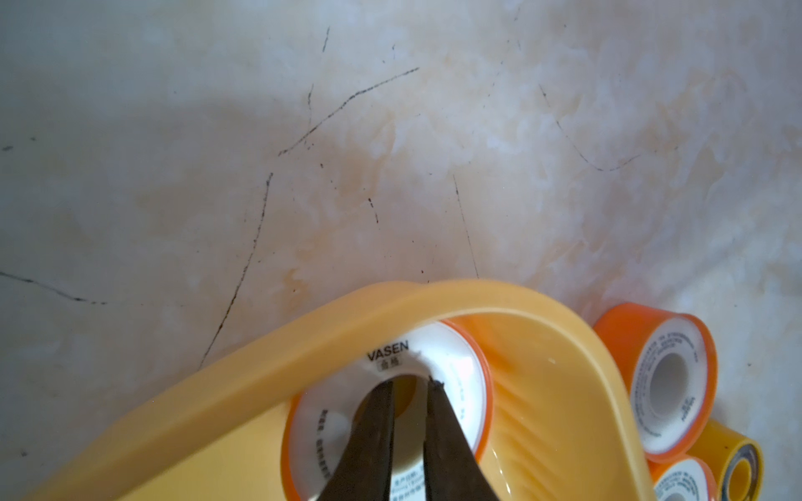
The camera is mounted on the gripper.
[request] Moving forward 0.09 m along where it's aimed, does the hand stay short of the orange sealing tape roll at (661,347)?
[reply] nope
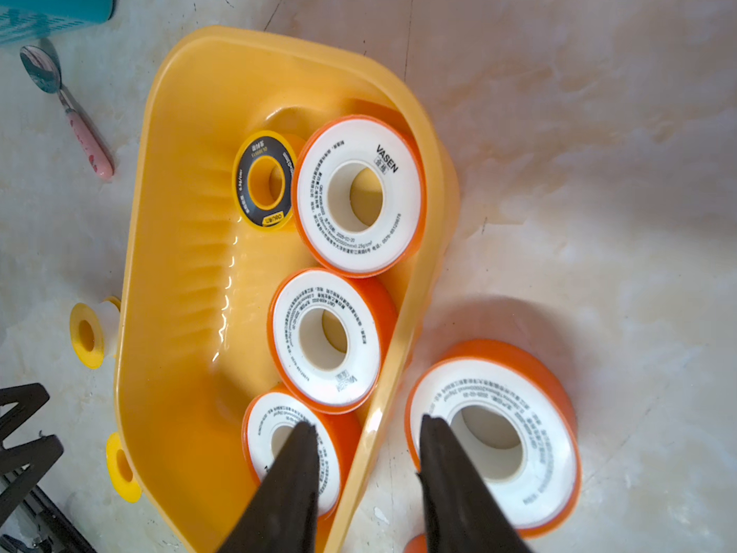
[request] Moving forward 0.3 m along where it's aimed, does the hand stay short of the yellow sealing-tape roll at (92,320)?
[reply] nope
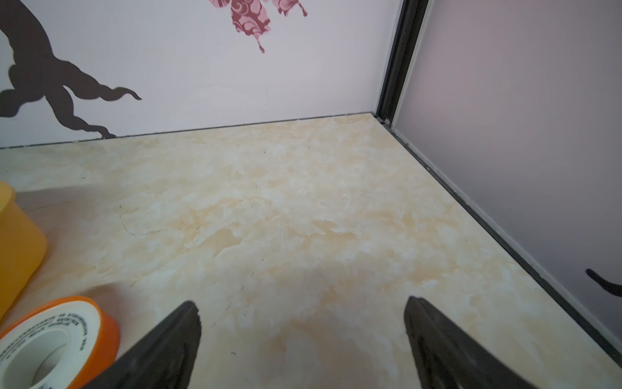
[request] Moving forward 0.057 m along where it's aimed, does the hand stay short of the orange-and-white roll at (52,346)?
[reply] nope
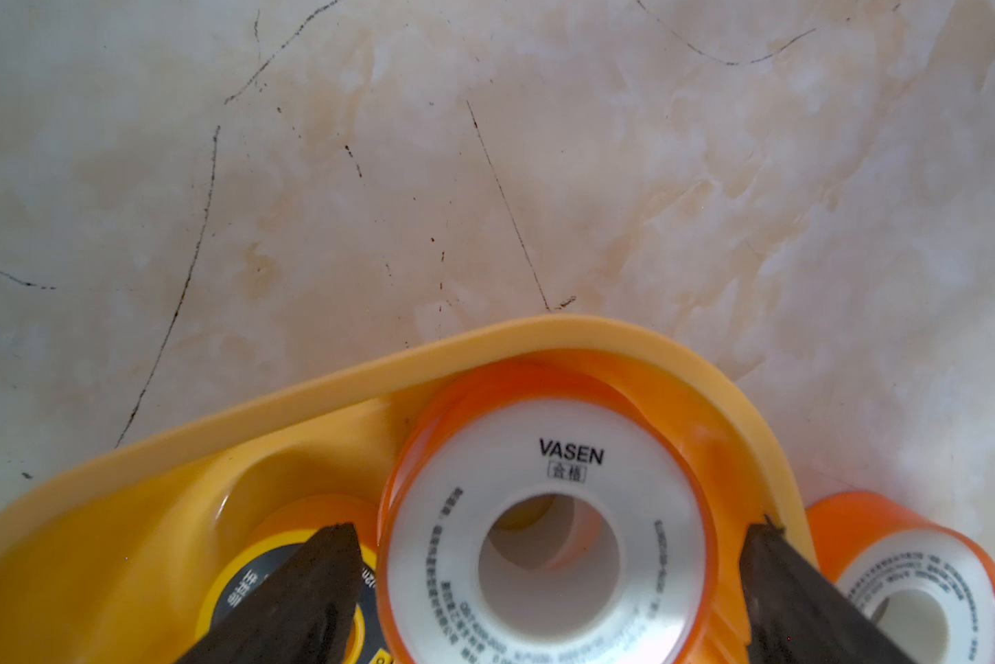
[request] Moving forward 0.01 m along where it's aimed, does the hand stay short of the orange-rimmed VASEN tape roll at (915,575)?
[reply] yep
